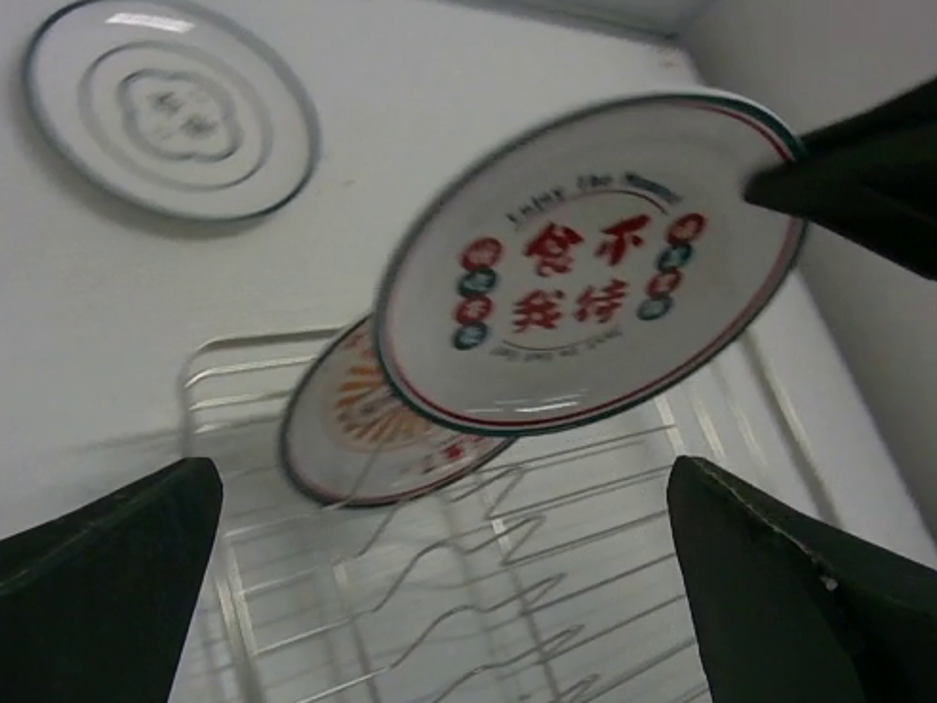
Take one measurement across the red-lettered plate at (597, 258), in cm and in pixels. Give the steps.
True size ~ 15.1 cm
Opposite edges: (382, 369), (742, 189)
Apparent size = sqrt((742 - 382)**2 + (369 - 189)**2) = 402 px
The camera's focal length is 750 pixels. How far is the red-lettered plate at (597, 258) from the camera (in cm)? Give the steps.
Depth = focal length * true size / apparent size = 750 * 15.1 / 402 = 28.2 cm
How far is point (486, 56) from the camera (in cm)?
68.4
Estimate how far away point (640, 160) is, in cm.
25.2
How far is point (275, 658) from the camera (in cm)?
37.9
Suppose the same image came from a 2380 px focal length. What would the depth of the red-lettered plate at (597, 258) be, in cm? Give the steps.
Depth = focal length * true size / apparent size = 2380 * 15.1 / 402 = 89.4 cm
